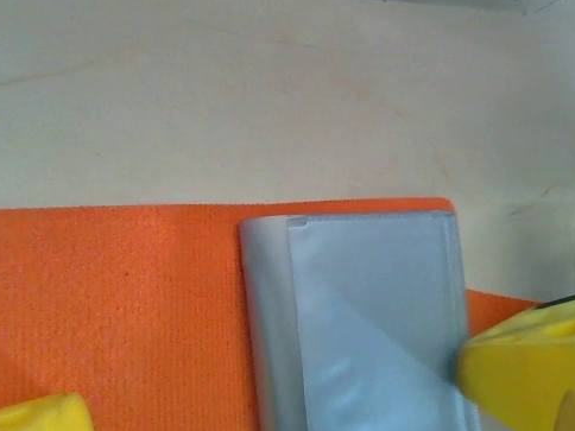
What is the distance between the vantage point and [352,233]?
0.420 feet

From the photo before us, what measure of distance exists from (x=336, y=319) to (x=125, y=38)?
88 millimetres

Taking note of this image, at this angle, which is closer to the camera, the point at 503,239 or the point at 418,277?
the point at 418,277

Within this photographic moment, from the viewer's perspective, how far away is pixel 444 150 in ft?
0.53

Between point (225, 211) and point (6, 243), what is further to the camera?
point (225, 211)

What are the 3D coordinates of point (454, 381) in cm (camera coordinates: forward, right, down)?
(13.7, 5.1, 5.1)

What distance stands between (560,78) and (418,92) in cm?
8.9

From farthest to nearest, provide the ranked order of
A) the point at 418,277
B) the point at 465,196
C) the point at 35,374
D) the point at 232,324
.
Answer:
1. the point at 465,196
2. the point at 418,277
3. the point at 232,324
4. the point at 35,374

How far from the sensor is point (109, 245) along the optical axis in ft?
0.35

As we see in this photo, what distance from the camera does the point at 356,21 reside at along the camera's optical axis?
153 millimetres

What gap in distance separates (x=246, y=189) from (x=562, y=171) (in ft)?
0.48

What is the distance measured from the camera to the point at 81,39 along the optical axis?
11.2 cm

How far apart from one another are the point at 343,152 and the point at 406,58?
0.05m

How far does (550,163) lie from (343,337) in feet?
0.43

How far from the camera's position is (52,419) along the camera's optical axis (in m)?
0.08

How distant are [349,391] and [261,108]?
3.15 inches

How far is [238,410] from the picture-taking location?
114 mm

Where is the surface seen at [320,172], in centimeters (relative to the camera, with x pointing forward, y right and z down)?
(13.7, 1.0, -1.2)

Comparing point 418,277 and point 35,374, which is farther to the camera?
point 418,277

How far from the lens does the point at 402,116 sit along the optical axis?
0.510 feet

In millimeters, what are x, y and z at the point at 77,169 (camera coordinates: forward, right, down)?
(107, -47, -10)

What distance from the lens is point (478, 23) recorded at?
0.597 ft

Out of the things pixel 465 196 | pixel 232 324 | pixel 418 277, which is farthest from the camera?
pixel 465 196
